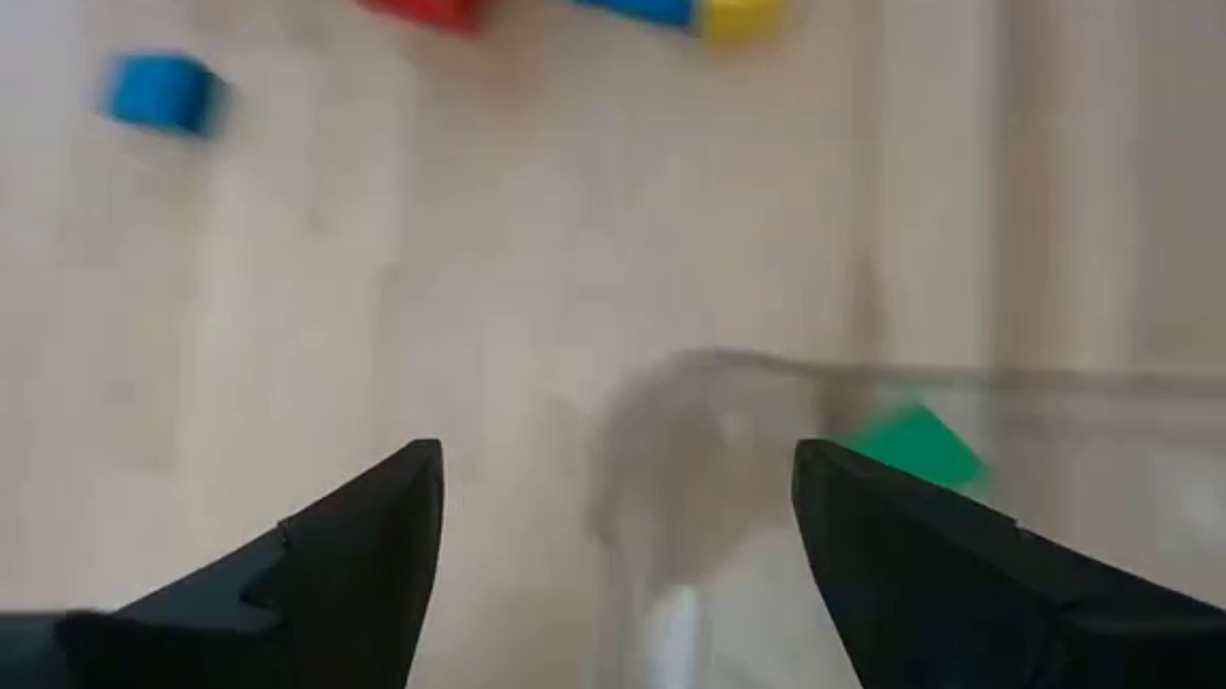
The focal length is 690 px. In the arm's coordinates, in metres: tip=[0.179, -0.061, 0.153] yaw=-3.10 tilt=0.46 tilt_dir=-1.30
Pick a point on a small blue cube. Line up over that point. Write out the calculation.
Small blue cube: pixel (167, 88)
Spot straight below the gripper: (623, 452)
Gap right in the picture: about -0.194 m
Gap up in the picture: about 0.155 m
Picture right, in the arm's axes = (cos(yaw), sin(yaw)) = (cos(-3.10), sin(-3.10)) = (-0.999, -0.042)
Picture up, in the arm's axes = (-sin(yaw), cos(yaw)) = (0.042, -0.999)
Move = gap right * picture right + gap up * picture up = -0.194 * (-0.999, -0.042) + 0.155 * (0.042, -0.999) = (0.200, -0.147) m
Target = tip + move = (0.179, -0.061) + (0.200, -0.147) = (0.379, -0.208) m
Distance to move = sqrt(0.200^2 + (-0.147)^2) = 0.248 m
Lined up before the move (within 0.02 m)? 0.248 >= 0.02, so no
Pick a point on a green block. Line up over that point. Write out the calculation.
Green block: pixel (907, 438)
Spot straight below the gripper: (623, 452)
Gap right in the picture: about 0.095 m
Gap up in the picture: about 0.006 m
Picture right, in the arm's axes = (cos(yaw), sin(yaw)) = (cos(-3.10), sin(-3.10)) = (-0.999, -0.042)
Picture up, in the arm's axes = (-sin(yaw), cos(yaw)) = (0.042, -0.999)
Move = gap right * picture right + gap up * picture up = 0.095 * (-0.999, -0.042) + 0.006 * (0.042, -0.999) = (-0.095, -0.010) m
Target = tip + move = (0.179, -0.061) + (-0.095, -0.010) = (0.084, -0.071) m
Distance to move = sqrt((-0.095)^2 + (-0.010)^2) = 0.096 m
Lined up before the move (within 0.02 m)? 0.096 >= 0.02, so no
